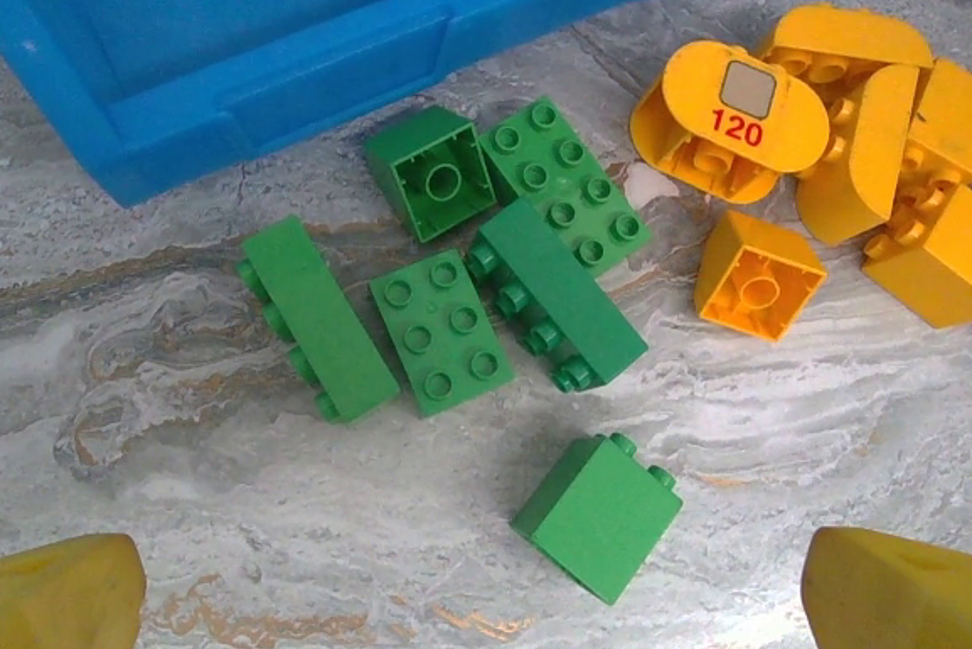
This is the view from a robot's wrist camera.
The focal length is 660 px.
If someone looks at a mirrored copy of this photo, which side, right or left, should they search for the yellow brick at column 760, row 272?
Left
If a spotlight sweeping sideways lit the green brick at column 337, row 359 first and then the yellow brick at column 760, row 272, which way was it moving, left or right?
Right
